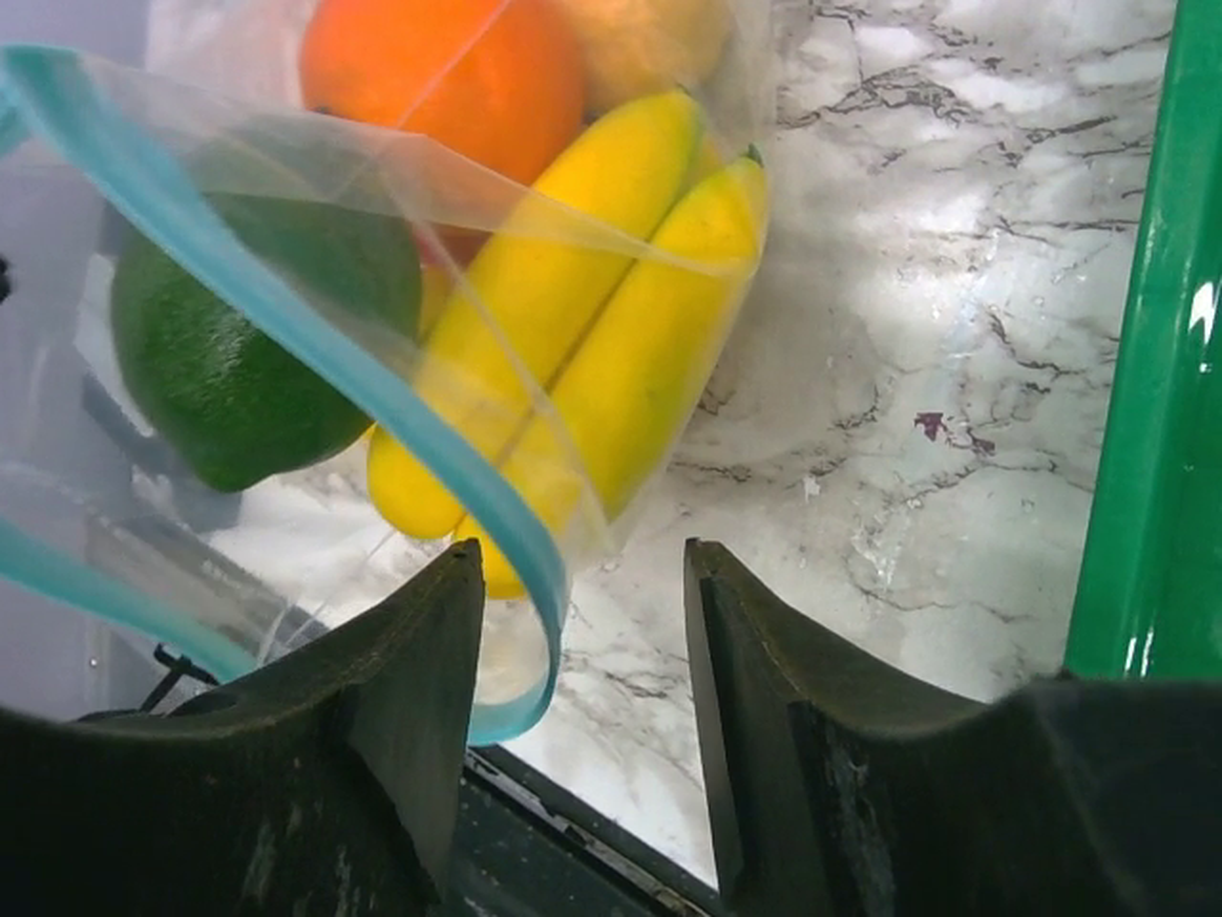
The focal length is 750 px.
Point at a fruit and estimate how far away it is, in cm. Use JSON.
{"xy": [482, 77], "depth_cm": 18.2}
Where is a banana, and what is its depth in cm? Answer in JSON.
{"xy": [625, 170], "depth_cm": 19.4}
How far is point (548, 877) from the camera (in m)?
0.360
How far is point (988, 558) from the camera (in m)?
0.236
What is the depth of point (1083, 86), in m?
0.208
